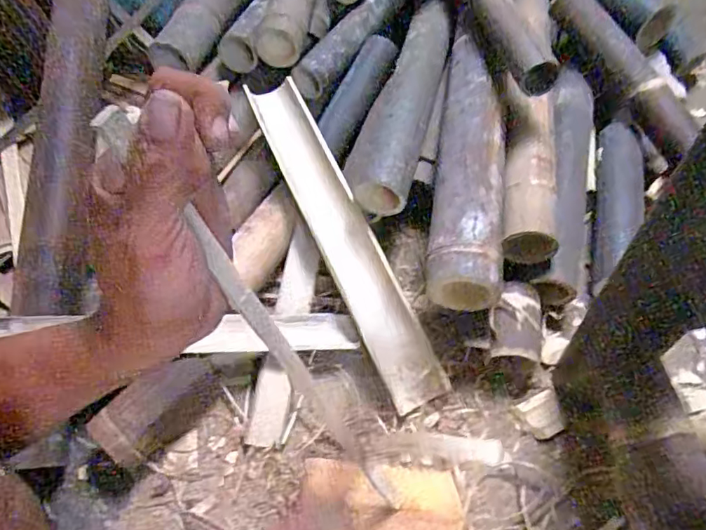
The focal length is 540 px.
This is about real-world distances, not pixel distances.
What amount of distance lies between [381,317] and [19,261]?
0.477 meters

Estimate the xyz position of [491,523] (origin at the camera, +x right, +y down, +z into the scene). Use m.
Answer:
(0.143, 0.265, 0.568)

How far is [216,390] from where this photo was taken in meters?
0.646

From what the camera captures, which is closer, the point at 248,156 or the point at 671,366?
the point at 671,366

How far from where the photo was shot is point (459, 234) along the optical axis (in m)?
0.595

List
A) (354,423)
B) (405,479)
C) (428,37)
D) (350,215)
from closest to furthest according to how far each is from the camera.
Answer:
(405,479)
(354,423)
(350,215)
(428,37)

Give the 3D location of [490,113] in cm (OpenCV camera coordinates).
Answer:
(17.5, -19.3, 68.1)

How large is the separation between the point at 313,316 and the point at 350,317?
4.6 centimetres

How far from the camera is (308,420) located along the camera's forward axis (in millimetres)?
642

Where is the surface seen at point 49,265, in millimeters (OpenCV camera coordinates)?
(-404, 0, 713)

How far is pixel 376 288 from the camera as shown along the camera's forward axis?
2.264 ft

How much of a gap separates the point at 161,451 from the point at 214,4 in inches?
27.48

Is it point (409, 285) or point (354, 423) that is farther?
point (409, 285)

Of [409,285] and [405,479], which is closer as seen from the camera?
[405,479]

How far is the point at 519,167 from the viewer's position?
68.8 cm

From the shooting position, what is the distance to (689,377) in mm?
638

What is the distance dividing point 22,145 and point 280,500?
605 mm

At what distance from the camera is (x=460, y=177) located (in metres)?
0.647

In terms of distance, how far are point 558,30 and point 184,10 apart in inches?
22.79

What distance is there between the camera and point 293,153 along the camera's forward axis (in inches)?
29.08

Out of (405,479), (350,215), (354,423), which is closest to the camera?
(405,479)

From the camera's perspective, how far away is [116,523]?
0.592 metres

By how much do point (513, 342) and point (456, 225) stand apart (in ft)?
0.477
